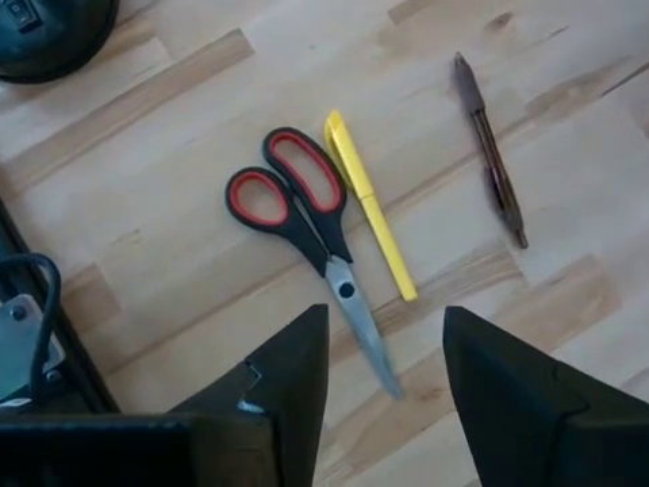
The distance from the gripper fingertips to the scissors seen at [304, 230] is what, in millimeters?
186mm

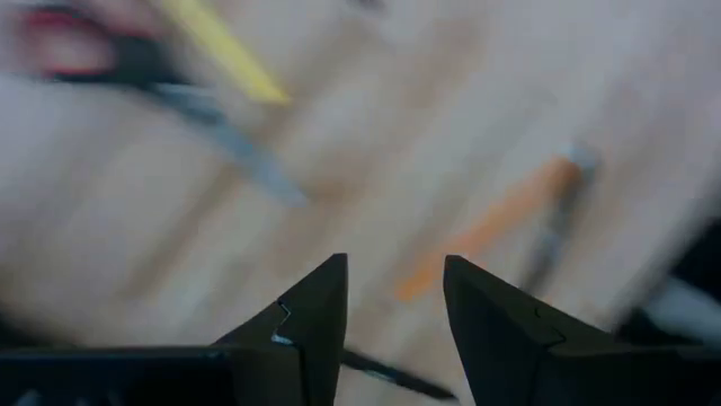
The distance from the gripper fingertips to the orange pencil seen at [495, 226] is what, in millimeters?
183mm

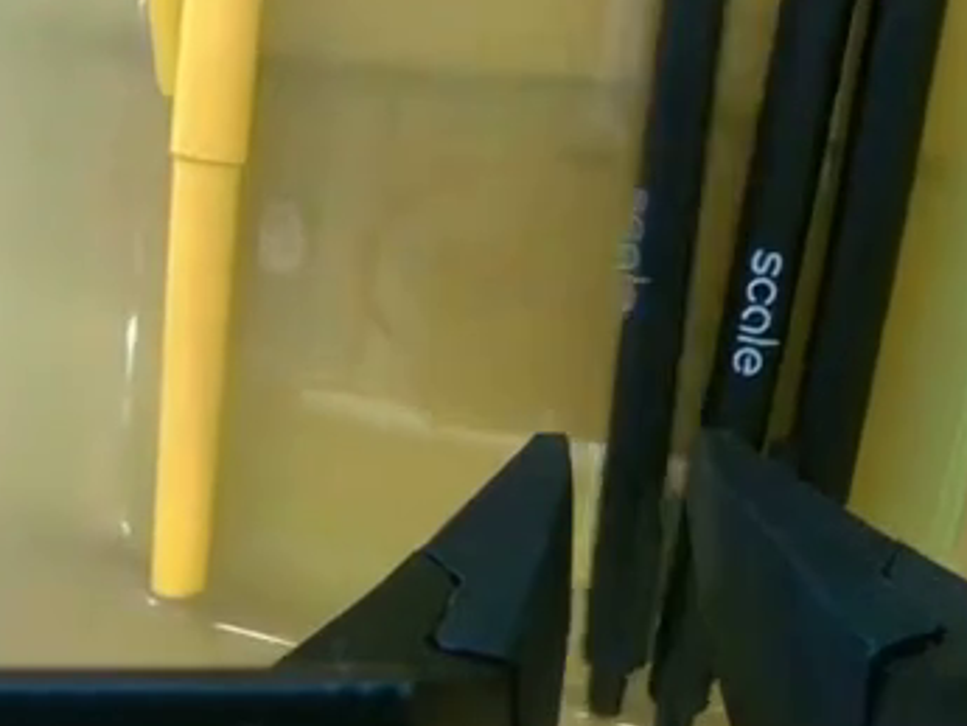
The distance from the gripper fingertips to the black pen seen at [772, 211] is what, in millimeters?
42mm

